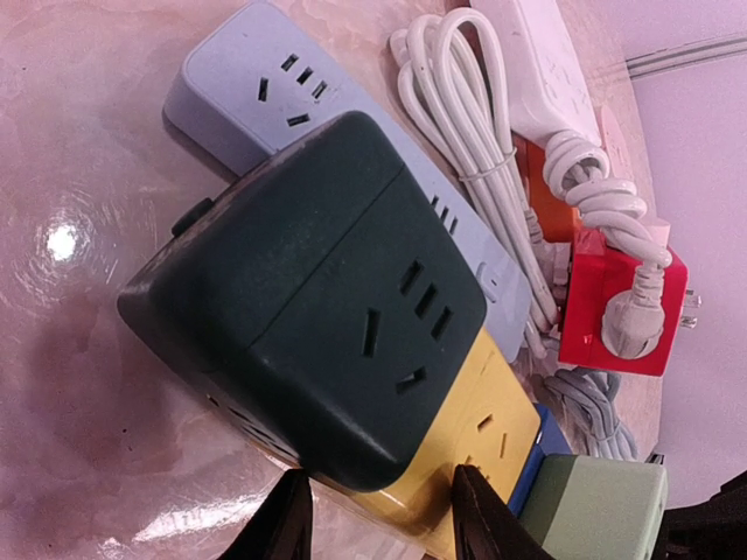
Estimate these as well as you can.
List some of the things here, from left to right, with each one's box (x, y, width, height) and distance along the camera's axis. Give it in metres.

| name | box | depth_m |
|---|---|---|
| black power socket | [118, 113, 368, 378] | 0.063 |
| white power strip | [165, 1, 365, 361] | 0.102 |
| yellow power socket | [342, 328, 198, 232] | 0.107 |
| white coiled cable | [390, 8, 168, 349] | 0.160 |
| white power strip | [470, 0, 131, 147] | 0.164 |
| pale green plastic block | [521, 455, 147, 105] | 0.104 |
| orange plastic block | [526, 142, 55, 101] | 0.212 |
| white coiled cable | [543, 131, 129, 228] | 0.181 |
| gray cable | [544, 368, 93, 93] | 0.227 |
| red plug adapter | [558, 229, 131, 148] | 0.173 |

